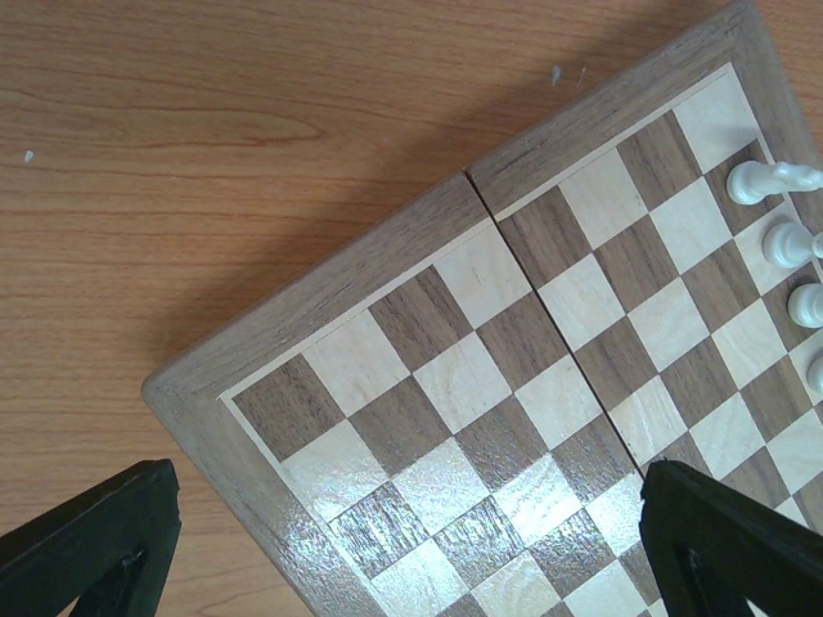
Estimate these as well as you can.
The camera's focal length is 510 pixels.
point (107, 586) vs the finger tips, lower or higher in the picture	lower
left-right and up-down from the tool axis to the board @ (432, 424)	9mm to the right, 51mm down
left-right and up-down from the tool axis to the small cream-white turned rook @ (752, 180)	141mm to the right, 34mm up
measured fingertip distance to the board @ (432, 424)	102mm
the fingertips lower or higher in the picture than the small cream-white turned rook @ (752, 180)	lower
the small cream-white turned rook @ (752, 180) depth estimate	205mm
